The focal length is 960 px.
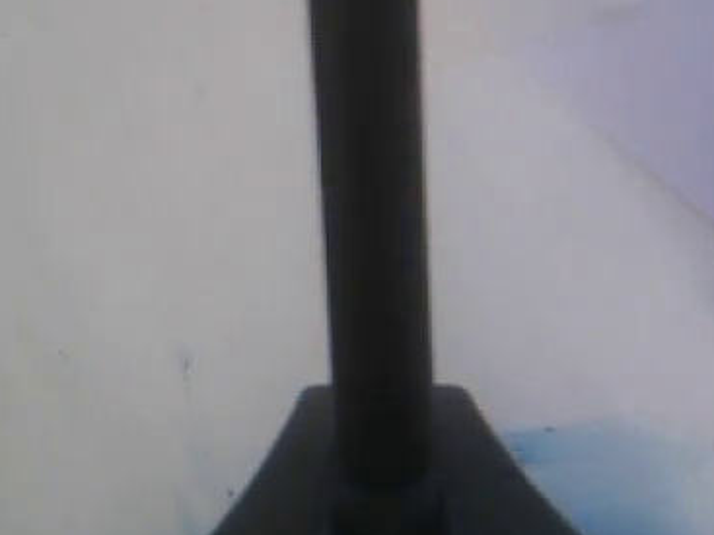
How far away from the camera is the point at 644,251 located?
15.1 cm

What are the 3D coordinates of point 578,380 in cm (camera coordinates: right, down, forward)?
(3.8, 1.9, 16.4)

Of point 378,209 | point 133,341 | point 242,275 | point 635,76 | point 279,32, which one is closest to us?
point 378,209

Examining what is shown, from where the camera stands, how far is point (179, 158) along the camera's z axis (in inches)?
9.61

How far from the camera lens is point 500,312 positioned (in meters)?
0.174

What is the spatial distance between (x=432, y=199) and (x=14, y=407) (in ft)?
0.739

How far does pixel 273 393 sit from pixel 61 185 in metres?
0.111

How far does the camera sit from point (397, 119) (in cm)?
7.8

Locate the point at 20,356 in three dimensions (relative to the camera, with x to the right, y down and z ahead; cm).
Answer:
(-11.7, 3.1, 33.9)

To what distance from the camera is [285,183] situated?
0.214 m

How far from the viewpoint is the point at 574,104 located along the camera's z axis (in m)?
0.155

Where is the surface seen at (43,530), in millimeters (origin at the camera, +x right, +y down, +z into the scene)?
(-110, 92, 347)

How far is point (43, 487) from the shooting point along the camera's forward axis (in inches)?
13.45

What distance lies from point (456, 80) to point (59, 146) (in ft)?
0.527

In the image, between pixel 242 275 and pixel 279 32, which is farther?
pixel 242 275

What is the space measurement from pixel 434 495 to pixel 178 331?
17.2cm

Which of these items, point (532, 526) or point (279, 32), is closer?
point (532, 526)

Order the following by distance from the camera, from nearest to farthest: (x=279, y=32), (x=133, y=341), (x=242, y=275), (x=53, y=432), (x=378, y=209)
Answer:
(x=378, y=209), (x=279, y=32), (x=242, y=275), (x=133, y=341), (x=53, y=432)

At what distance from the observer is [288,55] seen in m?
0.206

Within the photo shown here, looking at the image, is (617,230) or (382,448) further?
(617,230)

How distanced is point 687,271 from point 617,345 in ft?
0.060

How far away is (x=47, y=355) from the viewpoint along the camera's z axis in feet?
1.059

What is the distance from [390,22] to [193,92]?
0.168 meters
